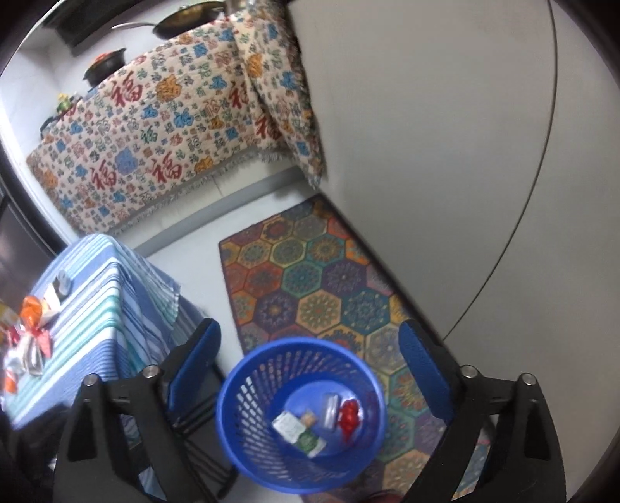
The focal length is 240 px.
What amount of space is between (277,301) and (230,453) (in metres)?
0.484

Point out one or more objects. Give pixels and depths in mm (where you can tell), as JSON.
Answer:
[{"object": "grey wall", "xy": [426, 136], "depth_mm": 248}, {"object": "blue striped cloth", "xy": [97, 294]}, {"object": "patterned cloth", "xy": [155, 136], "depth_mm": 637}, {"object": "patterned hexagon rug", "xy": [310, 279], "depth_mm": 732}]

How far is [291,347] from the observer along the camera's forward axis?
366 mm

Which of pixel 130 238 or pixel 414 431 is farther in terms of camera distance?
pixel 130 238

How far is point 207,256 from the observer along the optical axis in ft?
2.947

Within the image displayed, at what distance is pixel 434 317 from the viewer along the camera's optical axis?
17.13 inches

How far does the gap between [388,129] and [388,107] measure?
0.123 feet

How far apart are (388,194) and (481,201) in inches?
8.49

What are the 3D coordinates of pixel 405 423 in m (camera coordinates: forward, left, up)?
(0.410, -0.224, -0.381)

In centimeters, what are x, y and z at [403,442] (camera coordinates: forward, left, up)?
(38.0, -21.5, -42.0)

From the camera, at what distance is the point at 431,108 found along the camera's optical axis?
8.35 inches

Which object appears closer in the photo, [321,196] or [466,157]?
[466,157]

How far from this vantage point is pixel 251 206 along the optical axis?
1049 mm

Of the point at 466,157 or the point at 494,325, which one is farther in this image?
the point at 494,325

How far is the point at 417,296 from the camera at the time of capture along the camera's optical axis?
48.2cm

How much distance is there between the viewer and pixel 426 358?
0.077m

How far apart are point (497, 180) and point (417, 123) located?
0.425ft

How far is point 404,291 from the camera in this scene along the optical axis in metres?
0.535
